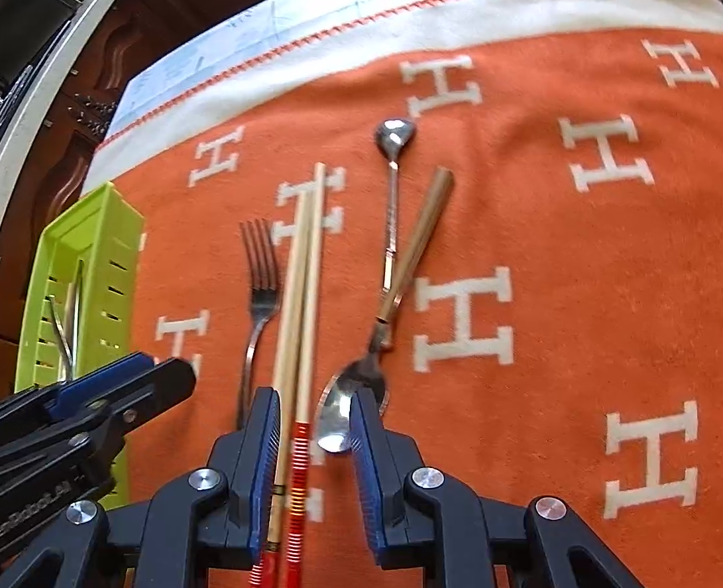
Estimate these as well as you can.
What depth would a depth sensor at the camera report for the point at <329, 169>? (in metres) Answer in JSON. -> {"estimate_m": 0.239}
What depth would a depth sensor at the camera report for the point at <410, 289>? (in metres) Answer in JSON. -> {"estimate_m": 0.196}
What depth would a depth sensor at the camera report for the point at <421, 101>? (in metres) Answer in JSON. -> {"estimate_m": 0.229}
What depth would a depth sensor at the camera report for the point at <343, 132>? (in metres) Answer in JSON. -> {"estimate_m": 0.245}
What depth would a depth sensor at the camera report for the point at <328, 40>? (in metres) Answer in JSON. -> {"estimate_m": 0.288}
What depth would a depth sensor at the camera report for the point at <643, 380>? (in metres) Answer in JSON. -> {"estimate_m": 0.142}
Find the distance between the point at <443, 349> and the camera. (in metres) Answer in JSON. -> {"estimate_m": 0.180}
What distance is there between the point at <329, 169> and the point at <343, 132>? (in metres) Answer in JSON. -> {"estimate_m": 0.029}
